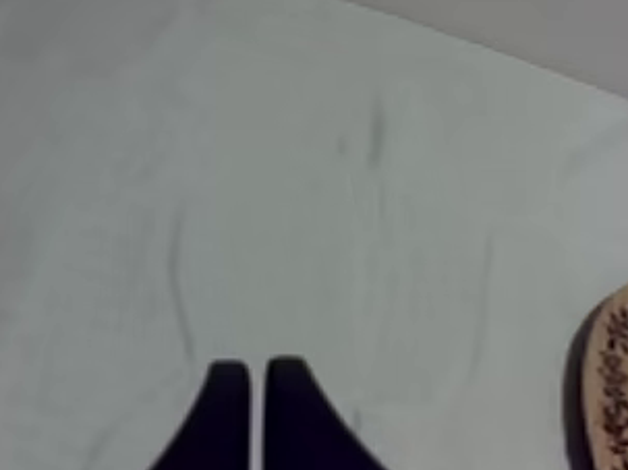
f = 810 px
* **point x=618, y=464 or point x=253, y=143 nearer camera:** point x=618, y=464
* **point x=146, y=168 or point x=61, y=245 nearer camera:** point x=61, y=245
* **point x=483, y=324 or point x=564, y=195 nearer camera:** point x=483, y=324
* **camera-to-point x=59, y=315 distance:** 13.5in
